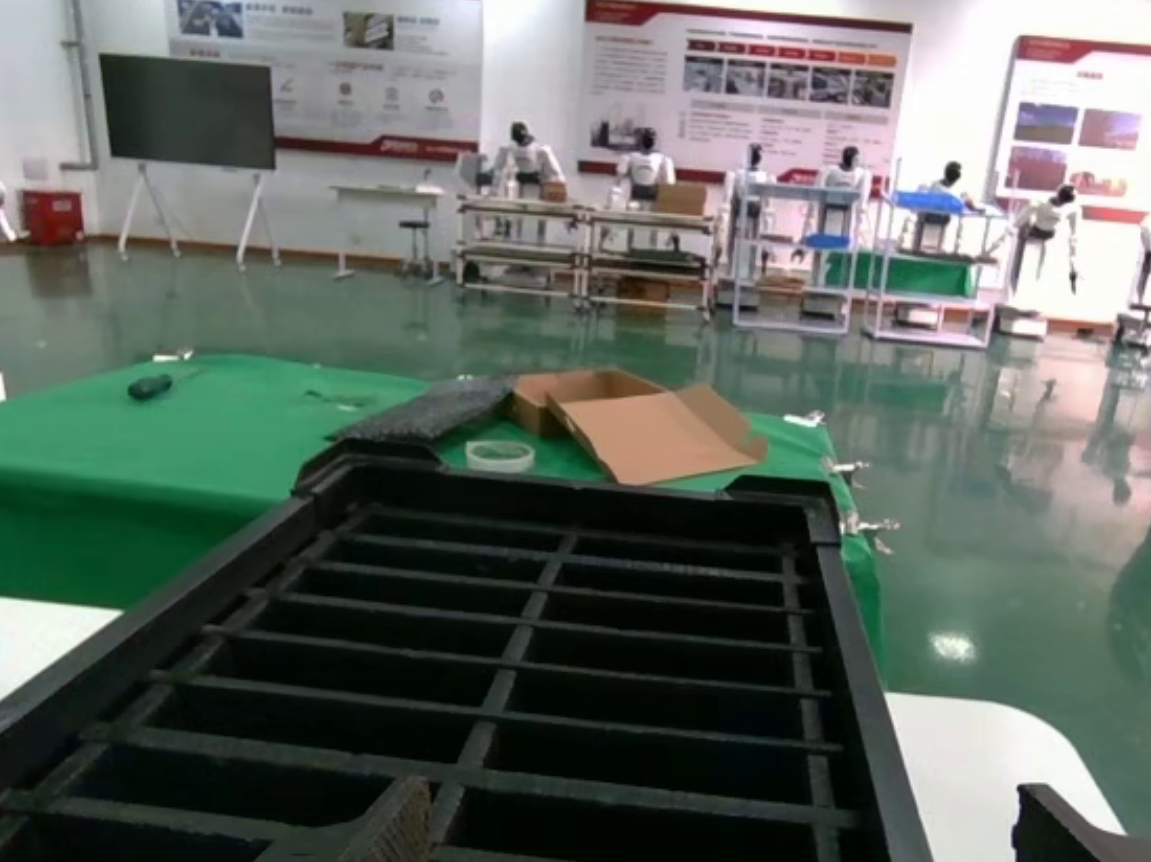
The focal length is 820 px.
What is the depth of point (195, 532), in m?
0.918
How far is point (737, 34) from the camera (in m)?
6.579
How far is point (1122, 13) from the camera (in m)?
6.328
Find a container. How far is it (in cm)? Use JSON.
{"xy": [582, 655], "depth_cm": 41.1}
